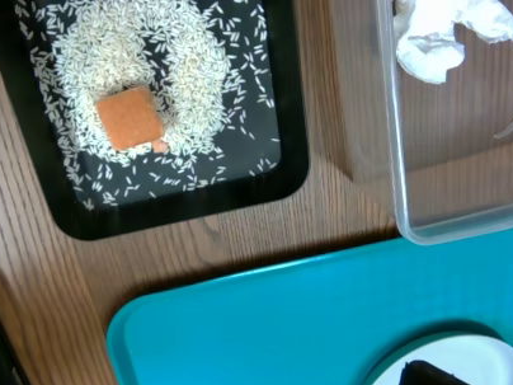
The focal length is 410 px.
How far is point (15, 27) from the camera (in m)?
0.275
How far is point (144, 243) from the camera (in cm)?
34.6
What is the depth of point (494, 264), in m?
0.386
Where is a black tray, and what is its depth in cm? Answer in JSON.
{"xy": [106, 221], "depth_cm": 32.5}
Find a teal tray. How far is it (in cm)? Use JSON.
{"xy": [246, 350], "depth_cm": 39.3}
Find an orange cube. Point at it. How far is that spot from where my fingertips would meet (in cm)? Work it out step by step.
Where the fingertips would meet: pixel (200, 376), depth ≈ 9.5 cm
Orange cube: pixel (128, 114), depth ≈ 28.1 cm
Forward = object depth - fingertip depth = 28.1 - 9.5 = 18.6 cm
Right of the fingertips ≈ -5.1 cm
Down from the fingertips ≈ -11.2 cm
Total distance = √(forward² + right² + down²) = √(18.6² + (-5.1)² + (-11.2)²) = 22.3 cm
